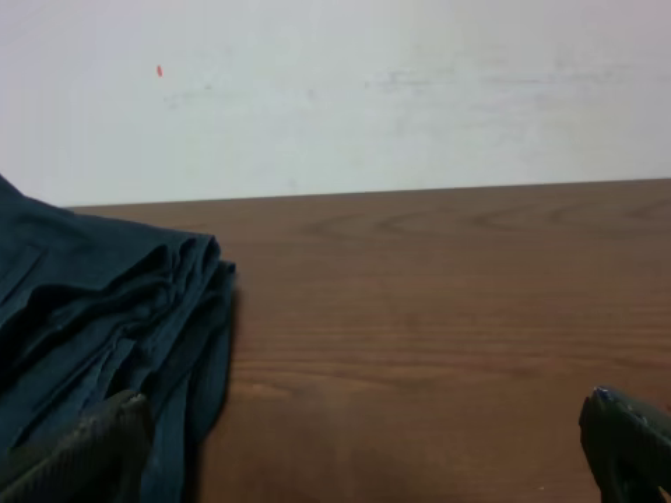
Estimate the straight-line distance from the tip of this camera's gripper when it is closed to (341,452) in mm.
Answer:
200

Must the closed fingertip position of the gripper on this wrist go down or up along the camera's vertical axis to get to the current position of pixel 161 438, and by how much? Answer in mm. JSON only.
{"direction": "down", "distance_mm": 69}

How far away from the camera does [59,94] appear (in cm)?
54.7

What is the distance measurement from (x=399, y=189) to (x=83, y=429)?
0.56 m

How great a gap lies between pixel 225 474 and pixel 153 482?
0.04 metres

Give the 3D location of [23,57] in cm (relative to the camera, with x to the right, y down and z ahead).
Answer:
(-34.6, -21.6, 52.7)

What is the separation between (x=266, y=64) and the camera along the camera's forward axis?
1.748 feet

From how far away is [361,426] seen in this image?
0.29 m

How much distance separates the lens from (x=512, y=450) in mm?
265

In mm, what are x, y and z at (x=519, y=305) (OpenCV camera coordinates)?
(161, 47, 385)

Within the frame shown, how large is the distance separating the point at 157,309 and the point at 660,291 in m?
0.42

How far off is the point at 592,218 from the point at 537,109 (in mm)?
158

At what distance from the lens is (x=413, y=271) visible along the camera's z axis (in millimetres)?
441

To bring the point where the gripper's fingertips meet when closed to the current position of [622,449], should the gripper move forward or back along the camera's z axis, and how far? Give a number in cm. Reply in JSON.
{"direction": "back", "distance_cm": 1.7}

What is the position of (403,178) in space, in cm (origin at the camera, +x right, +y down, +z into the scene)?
(9.2, -9.9, 60.7)

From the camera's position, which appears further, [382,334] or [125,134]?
[125,134]

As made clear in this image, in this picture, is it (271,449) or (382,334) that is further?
(382,334)

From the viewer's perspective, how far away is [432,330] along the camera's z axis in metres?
0.36

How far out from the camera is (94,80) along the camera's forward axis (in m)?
0.54

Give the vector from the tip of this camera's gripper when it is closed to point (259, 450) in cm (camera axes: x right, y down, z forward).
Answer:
(-5.2, 8.8, 18.5)

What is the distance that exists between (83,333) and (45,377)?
32 mm

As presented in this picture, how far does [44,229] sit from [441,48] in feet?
1.45

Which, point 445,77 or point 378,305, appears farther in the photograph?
point 445,77

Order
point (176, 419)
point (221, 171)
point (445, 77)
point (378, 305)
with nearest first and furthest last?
1. point (176, 419)
2. point (378, 305)
3. point (445, 77)
4. point (221, 171)

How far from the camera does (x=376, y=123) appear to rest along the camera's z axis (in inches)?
22.41

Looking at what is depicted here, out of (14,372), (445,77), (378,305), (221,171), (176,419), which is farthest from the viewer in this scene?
(221,171)

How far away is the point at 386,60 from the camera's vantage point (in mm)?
532
